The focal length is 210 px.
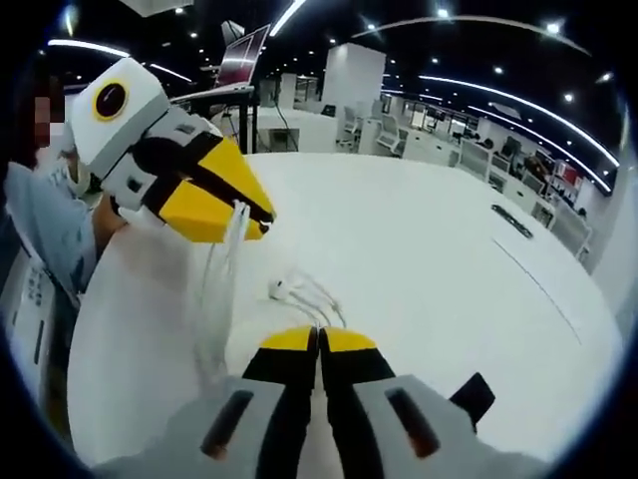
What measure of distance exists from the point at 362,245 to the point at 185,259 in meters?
0.243

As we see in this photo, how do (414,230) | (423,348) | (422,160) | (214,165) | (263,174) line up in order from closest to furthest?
1. (214,165)
2. (423,348)
3. (414,230)
4. (263,174)
5. (422,160)

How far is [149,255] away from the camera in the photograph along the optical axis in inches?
8.70

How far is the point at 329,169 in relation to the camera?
56.4 cm

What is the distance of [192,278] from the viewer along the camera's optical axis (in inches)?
8.15

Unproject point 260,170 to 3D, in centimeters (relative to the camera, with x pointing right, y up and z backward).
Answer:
(-14.9, 17.8, -51.4)

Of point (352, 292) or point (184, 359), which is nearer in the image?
point (184, 359)

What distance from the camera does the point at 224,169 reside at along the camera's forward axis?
115 millimetres

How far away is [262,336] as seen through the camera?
0.169 metres

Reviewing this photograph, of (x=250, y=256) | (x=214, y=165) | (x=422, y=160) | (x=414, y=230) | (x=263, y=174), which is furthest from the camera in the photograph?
(x=422, y=160)

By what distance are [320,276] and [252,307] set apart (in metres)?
0.087

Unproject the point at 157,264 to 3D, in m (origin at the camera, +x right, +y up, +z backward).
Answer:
(-0.208, -0.034, -0.213)

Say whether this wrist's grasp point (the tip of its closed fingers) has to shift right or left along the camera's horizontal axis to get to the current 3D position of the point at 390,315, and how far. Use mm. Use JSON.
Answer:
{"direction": "right", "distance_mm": 67}

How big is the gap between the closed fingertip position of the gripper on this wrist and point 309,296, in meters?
0.091

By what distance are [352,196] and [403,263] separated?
0.678ft

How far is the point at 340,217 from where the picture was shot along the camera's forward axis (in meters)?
0.360

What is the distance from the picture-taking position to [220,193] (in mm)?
120

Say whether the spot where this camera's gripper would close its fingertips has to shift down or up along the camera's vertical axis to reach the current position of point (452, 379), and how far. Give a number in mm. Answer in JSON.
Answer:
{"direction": "down", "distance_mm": 87}

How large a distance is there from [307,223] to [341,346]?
0.832ft

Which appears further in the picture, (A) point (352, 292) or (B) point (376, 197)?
(B) point (376, 197)

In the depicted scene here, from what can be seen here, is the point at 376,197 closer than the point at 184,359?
No

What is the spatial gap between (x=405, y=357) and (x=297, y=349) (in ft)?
0.447

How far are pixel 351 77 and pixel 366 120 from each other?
4.278 ft

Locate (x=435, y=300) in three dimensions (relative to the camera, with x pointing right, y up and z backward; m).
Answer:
(0.148, -0.079, -0.228)

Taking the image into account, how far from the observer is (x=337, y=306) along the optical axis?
0.210 m

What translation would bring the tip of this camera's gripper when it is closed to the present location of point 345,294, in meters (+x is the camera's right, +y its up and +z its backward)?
(0.019, -0.007, -0.098)

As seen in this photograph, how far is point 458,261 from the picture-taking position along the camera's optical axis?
29.5 cm
